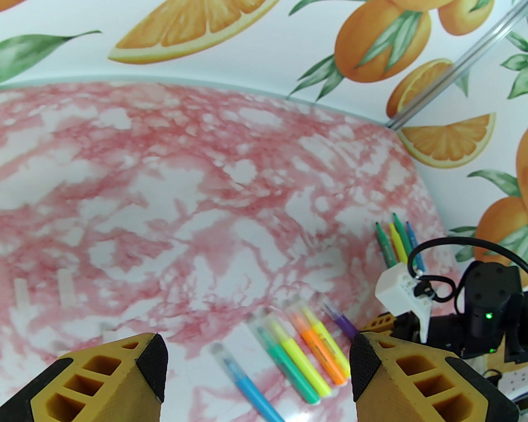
Input: In this photo, would you say the blue pen at (x=248, y=389) is down or up from the yellow pen at (x=272, y=323)?
A. up
B. down
Output: B
Input: The yellow pen at (x=272, y=323) left of the jaws?
A. No
B. Yes
Output: A
Input: Is the green pen at (x=283, y=361) located left or right of the gripper in the camera view?
A. left
B. right
Output: B
Input: Which vertical direction, in this photo, should the gripper move to put distance between itself and the green pen at (x=283, y=361)?
A. down
B. up
Output: B
